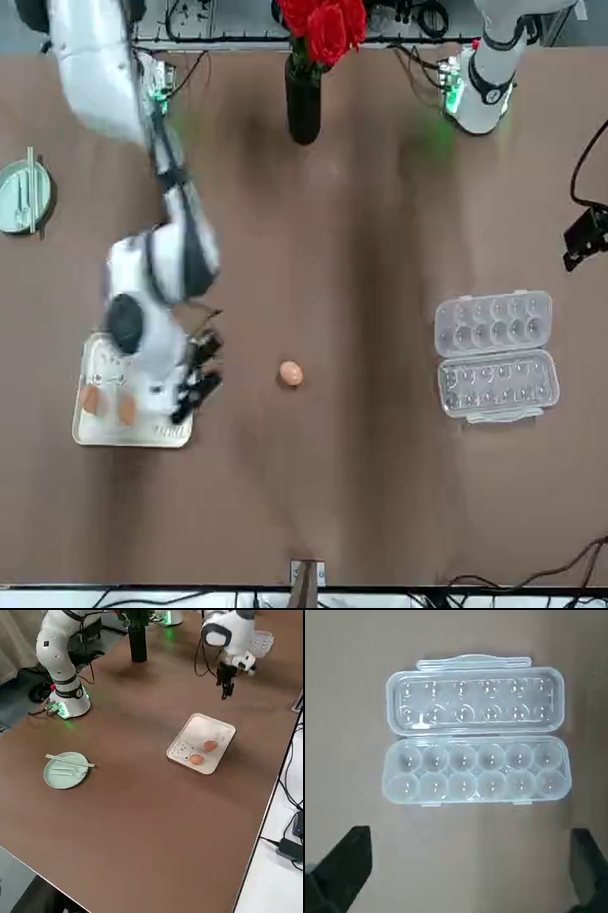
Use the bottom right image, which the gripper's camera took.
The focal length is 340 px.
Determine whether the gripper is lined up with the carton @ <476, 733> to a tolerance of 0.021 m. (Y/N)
N.
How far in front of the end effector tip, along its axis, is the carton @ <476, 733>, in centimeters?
43.5
